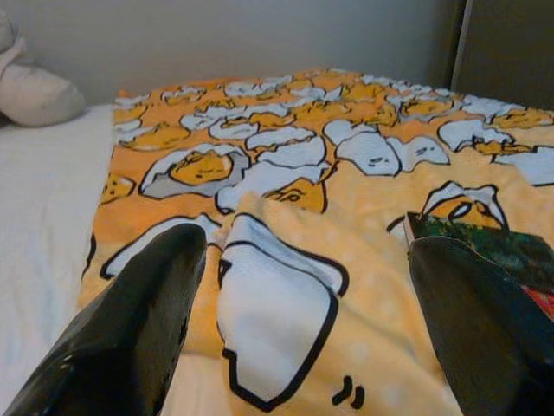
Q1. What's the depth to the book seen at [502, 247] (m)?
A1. Roughly 0.322 meters from the viewpoint.

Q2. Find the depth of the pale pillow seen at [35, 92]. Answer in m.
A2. Approximately 0.857 meters.

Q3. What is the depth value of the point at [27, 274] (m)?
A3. It's about 0.369 meters away.

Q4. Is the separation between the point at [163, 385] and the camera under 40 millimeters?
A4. no

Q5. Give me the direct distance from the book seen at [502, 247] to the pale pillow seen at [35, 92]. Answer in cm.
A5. The distance is about 102.5 centimeters.

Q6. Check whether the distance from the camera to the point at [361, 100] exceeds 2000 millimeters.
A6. no

